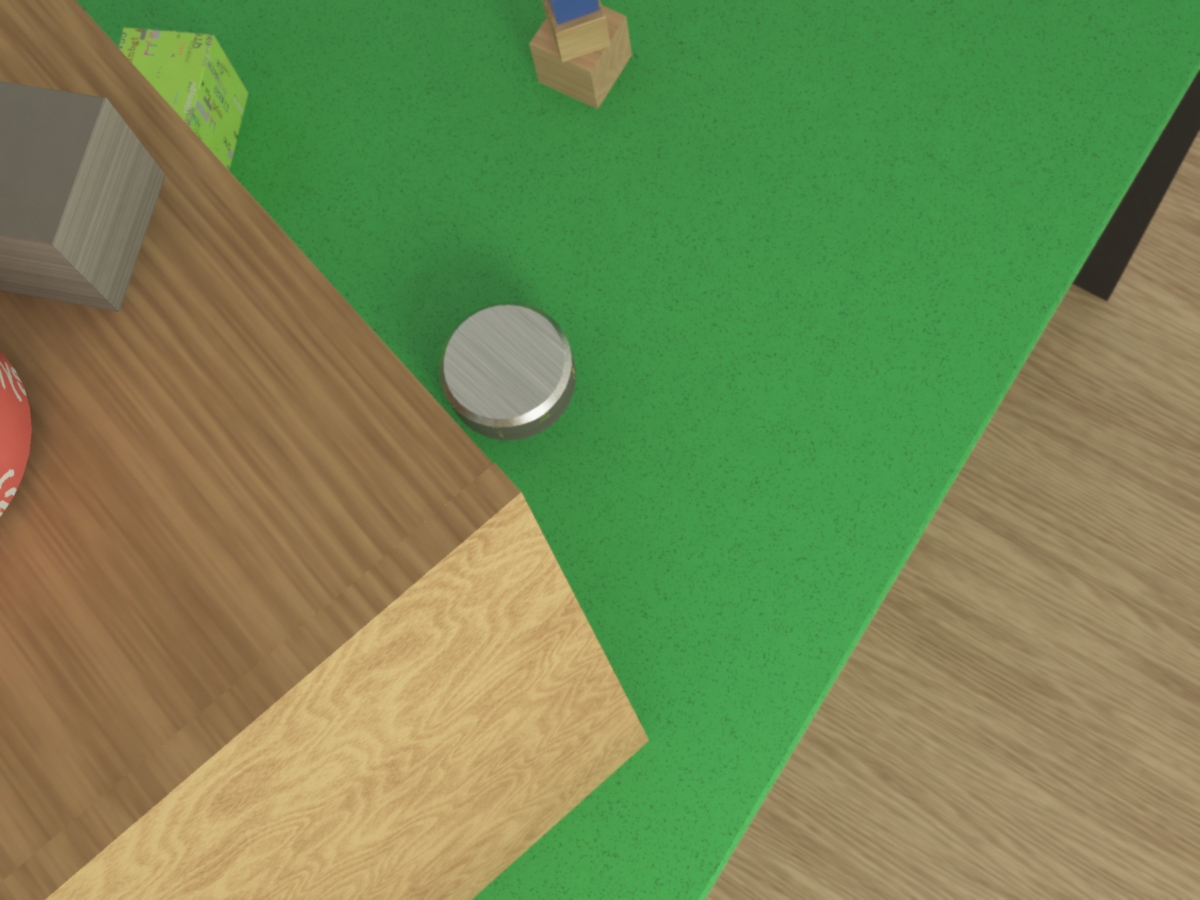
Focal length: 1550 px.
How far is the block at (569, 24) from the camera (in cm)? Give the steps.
Physical span ≈ 3.5 cm
Endpoints: (551, 31), (604, 14)
Span in pixels = sqrt((604 - 551)^2 + (31 - 14)^2) = 56 px
Distance = focal length * physical span / span in pixels = 1550 * 3.5 / 56 = 96.9 cm
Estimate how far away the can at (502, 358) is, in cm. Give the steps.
Physical span ≈ 8.8 cm
Endpoints: (485, 306), (529, 436)
Span in pixels = sqrt((529 - 485)^2 + (436 - 306)^2) = 137 px
Distance = focal length * physical span / span in pixels = 1550 * 8.8 / 137 = 99.6 cm
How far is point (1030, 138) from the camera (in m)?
1.025
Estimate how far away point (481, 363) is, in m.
0.976
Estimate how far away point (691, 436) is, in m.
0.984
